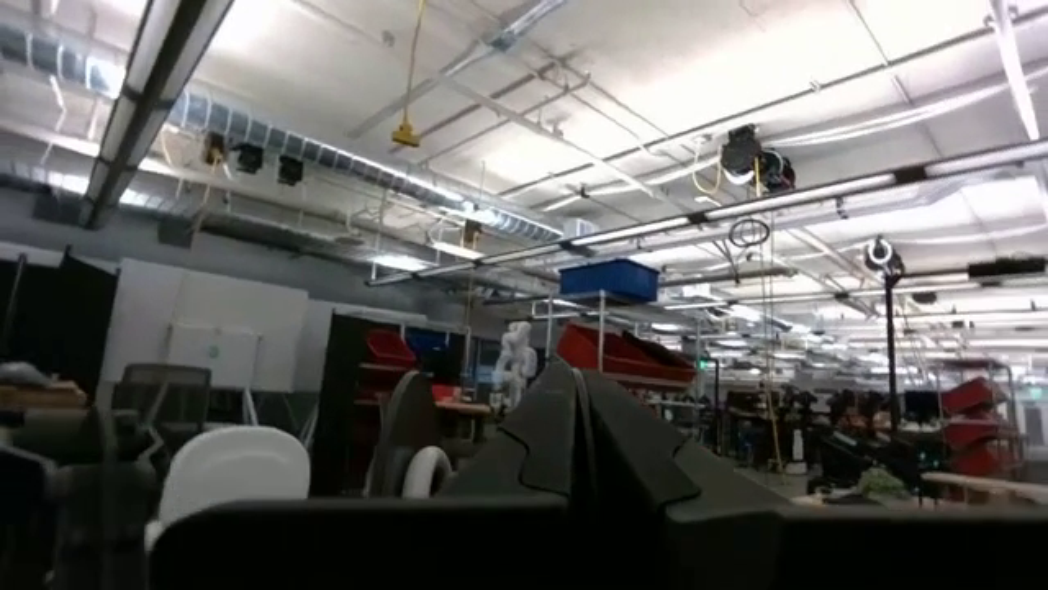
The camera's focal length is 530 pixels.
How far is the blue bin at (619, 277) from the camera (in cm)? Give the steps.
True size ≈ 62.0 cm
Opposite edges: (560, 273), (656, 283)
Size in the image = √((656 - 560)² + (283 - 273)²) = 97 px
Distance = focal length · true size / size in the image = 530 · 62.0 / 97 = 338.8 cm
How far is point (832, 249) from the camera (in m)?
4.730
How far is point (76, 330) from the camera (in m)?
3.352
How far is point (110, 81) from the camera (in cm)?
306.0
